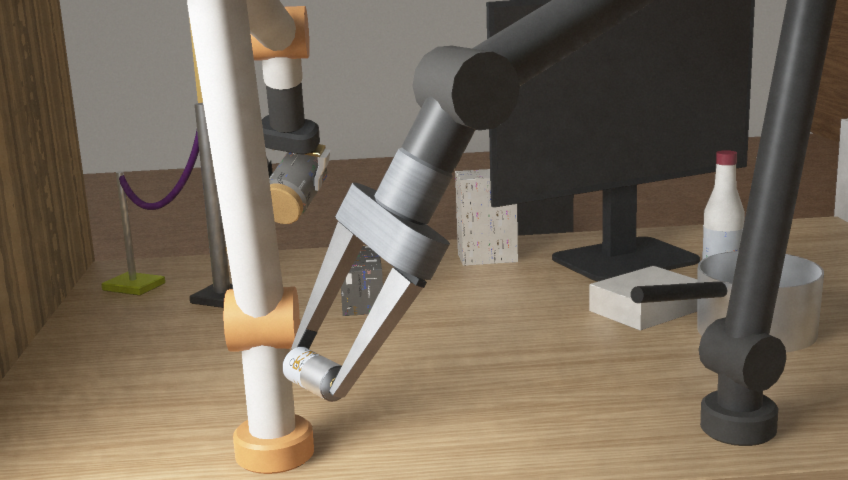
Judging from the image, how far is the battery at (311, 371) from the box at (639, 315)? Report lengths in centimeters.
72 centimetres.
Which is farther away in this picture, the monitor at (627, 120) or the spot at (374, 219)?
The monitor at (627, 120).
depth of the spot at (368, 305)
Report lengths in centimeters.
161 centimetres.
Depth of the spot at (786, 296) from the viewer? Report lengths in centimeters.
138 centimetres.
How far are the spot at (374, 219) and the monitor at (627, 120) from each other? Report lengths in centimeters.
97 centimetres.
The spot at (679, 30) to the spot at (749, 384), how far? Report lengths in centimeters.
81 centimetres.
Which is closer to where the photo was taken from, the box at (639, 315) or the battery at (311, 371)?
The battery.
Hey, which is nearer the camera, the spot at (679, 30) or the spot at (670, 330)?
The spot at (670, 330).
